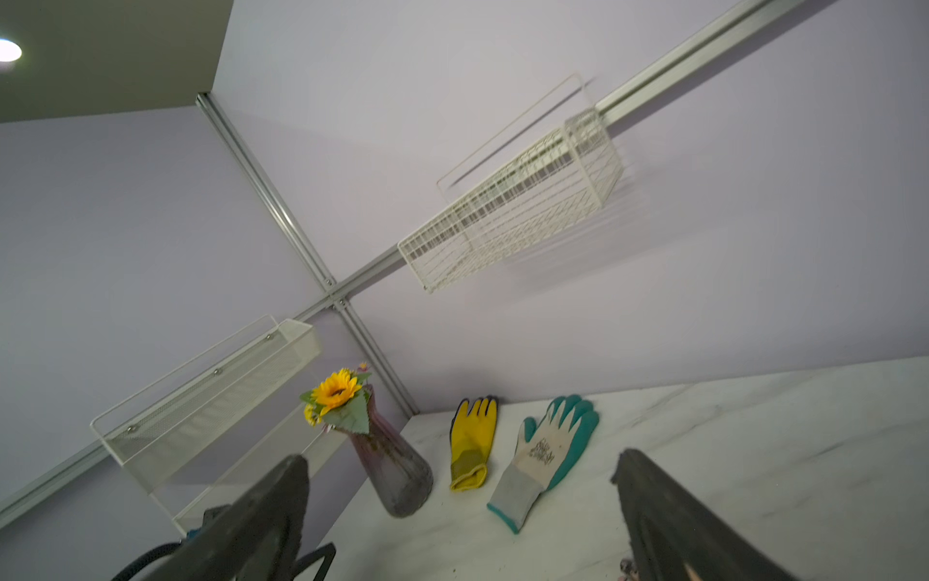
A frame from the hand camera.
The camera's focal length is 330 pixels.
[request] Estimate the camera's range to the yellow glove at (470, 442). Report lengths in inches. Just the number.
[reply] 24.5
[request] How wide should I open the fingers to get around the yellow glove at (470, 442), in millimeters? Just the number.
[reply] 82
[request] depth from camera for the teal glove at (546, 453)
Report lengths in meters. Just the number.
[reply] 0.510
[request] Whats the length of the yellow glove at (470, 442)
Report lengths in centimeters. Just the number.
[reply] 19.5
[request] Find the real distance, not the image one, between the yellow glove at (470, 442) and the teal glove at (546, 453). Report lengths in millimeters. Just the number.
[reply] 165
